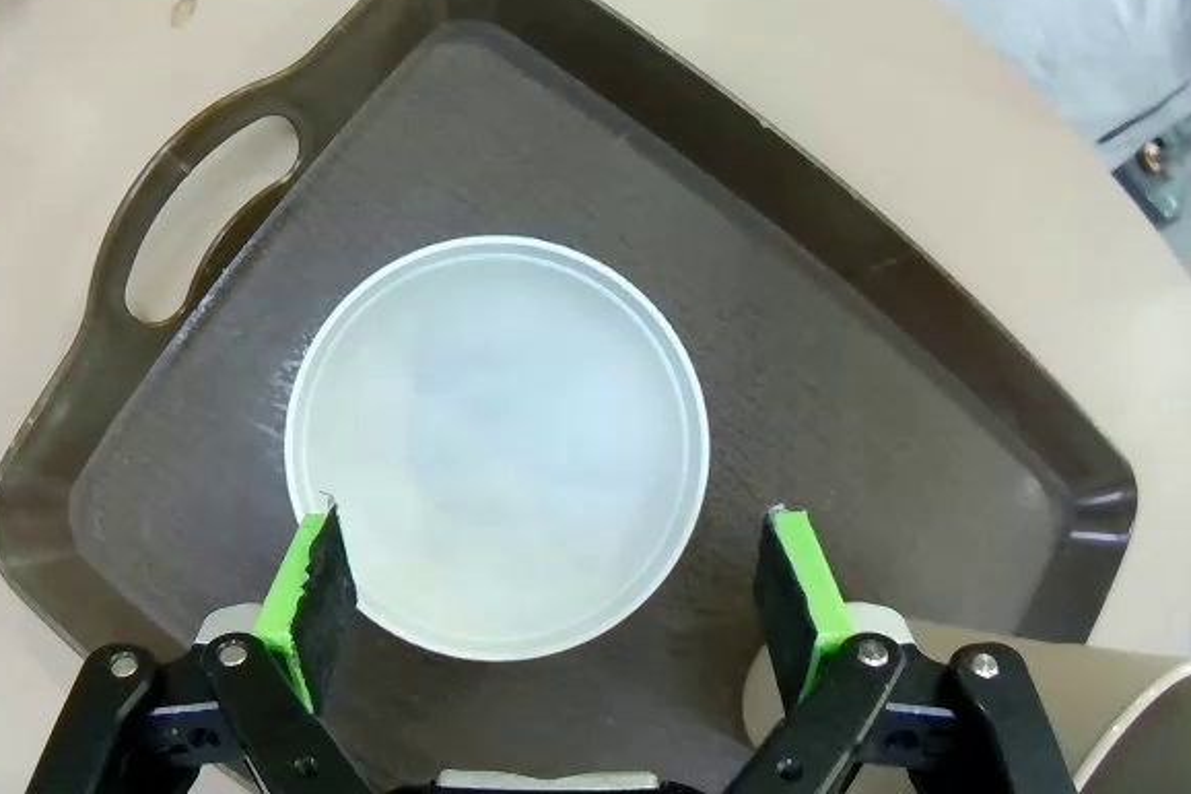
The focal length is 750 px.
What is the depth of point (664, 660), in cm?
24.0
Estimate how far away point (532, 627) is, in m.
0.192
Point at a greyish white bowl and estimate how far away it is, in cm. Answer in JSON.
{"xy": [495, 446], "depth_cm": 22.7}
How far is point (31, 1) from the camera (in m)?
0.251
